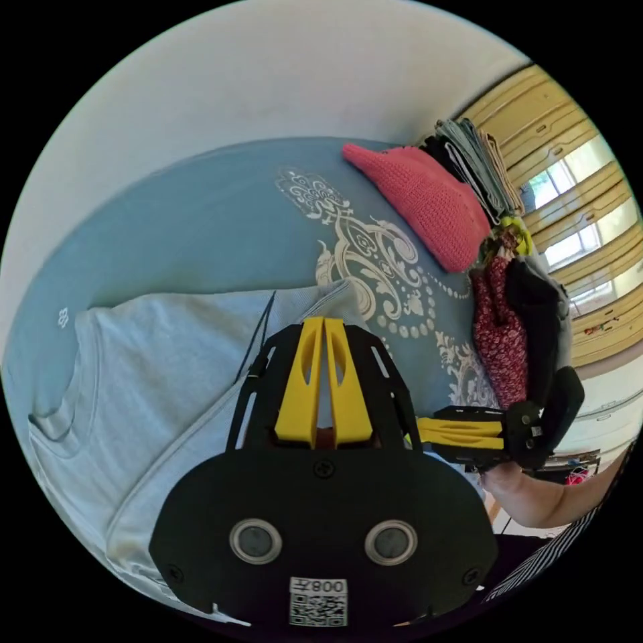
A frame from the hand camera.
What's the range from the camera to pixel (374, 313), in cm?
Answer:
Depth: 25.4 centimeters.
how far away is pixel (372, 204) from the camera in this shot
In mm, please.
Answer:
Somewhere near 315 millimeters.
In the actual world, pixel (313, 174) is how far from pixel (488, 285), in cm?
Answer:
About 47.6 centimeters apart.
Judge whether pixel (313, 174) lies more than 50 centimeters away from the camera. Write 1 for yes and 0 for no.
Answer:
0
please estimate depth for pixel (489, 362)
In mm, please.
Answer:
318 millimeters from the camera.
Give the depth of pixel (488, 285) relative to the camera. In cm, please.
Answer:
It's about 36.0 centimeters away.
